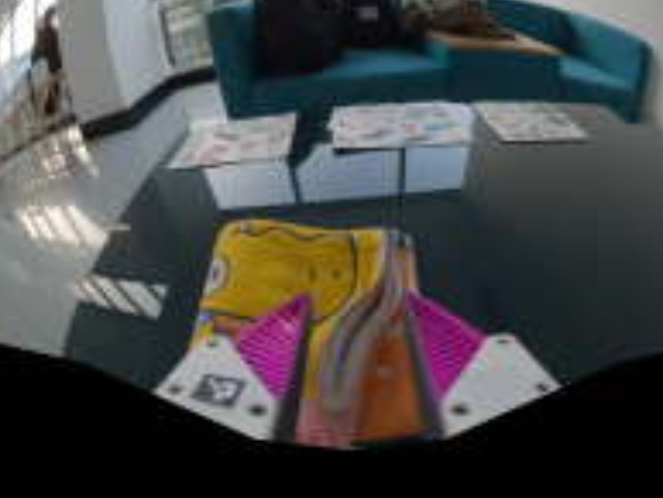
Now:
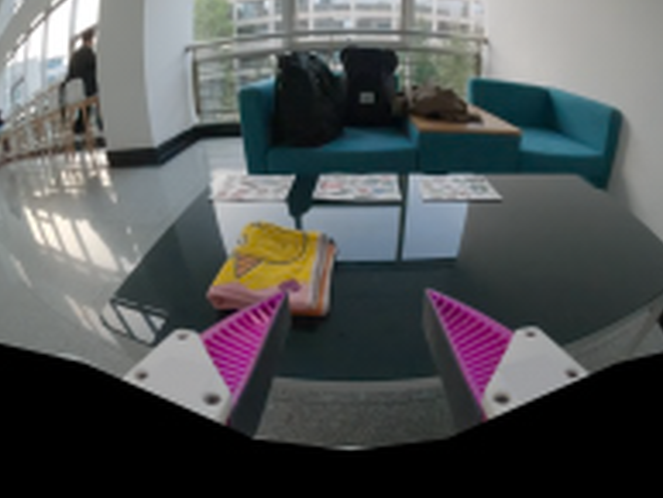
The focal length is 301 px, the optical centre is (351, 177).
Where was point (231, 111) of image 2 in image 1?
[208, 54]
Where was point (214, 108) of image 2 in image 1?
[189, 55]
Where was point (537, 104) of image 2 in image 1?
[557, 28]
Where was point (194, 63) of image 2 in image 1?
[161, 11]
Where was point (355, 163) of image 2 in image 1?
[369, 91]
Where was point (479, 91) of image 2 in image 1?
[493, 8]
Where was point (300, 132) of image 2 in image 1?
[292, 57]
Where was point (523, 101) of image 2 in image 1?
[543, 22]
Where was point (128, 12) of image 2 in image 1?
out of view
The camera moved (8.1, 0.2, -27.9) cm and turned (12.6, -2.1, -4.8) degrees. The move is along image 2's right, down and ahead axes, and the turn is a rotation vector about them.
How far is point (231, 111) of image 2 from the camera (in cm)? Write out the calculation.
Match in image 1: (208, 54)
Lens distortion: too large to triangulate
Depth by eye ≈ 313.3 cm
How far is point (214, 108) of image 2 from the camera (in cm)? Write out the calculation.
Match in image 1: (189, 55)
Lens distortion: too large to triangulate
Depth by eye ≈ 310.2 cm
